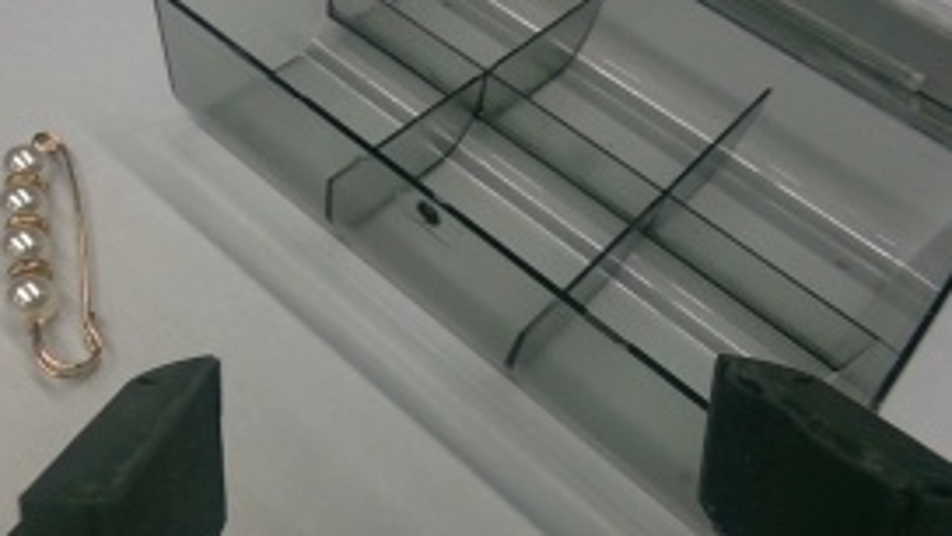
What's the minimum gripper opening that fits around the pearl earring?

Something like 2.0 cm.

Could you estimate how far the pearl earring is from the camera?

Roughly 20.5 cm.

